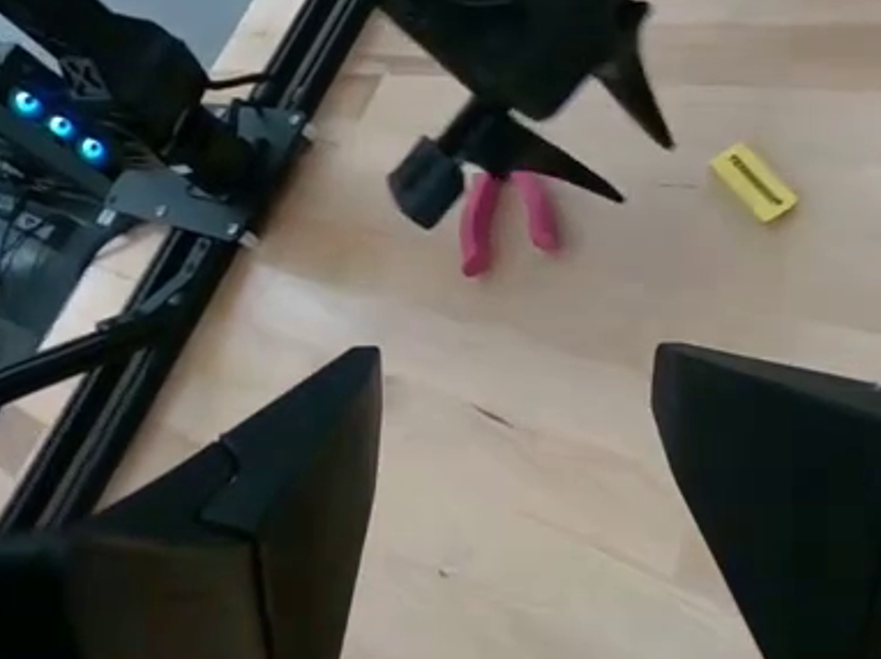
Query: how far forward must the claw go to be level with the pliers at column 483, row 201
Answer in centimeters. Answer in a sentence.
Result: The pliers at column 483, row 201 lies ahead of the gripper tips, along the gripper axis, by 38.1 cm.
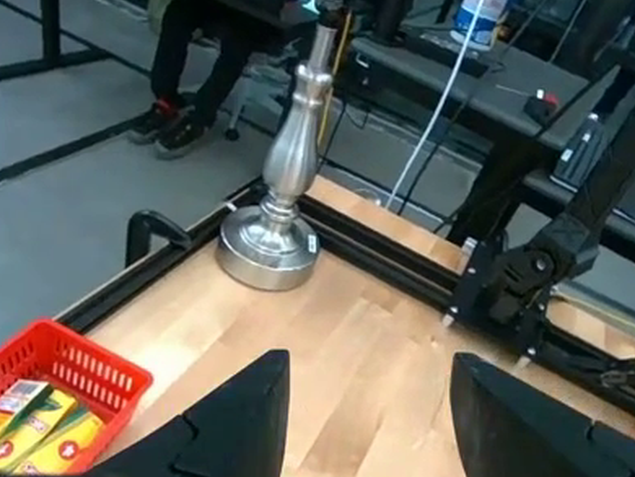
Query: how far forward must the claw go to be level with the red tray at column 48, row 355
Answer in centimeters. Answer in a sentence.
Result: The red tray at column 48, row 355 lies ahead of the gripper tips, along the gripper axis, by 30.6 cm.
